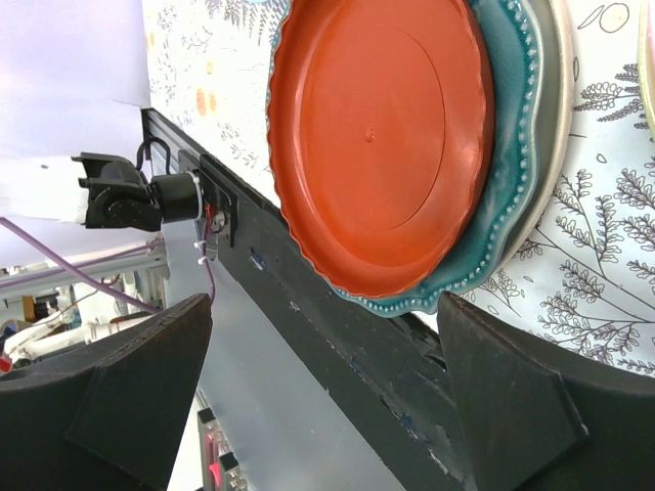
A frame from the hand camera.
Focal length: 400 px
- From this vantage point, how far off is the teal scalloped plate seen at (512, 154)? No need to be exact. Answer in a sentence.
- Its depth is about 15 cm.
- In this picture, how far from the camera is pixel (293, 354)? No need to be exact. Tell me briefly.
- Close to 42 cm.
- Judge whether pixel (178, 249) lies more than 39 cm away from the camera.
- Yes
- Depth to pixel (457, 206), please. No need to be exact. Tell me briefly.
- Somewhere near 18 cm.
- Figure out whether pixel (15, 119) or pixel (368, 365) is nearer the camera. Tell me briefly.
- pixel (368, 365)
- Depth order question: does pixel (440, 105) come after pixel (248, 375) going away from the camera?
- No
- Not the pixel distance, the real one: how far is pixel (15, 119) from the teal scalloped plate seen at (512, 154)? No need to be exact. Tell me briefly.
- Best guess: 76 cm.
